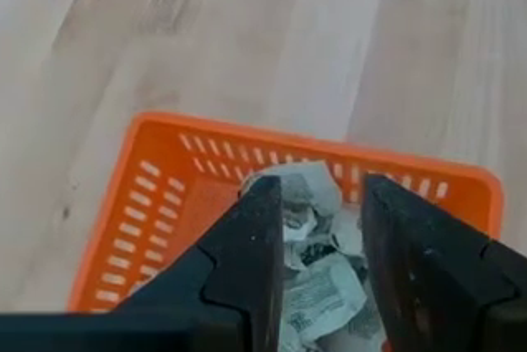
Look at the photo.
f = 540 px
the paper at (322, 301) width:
0.033 metres
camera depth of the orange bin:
0.256 metres
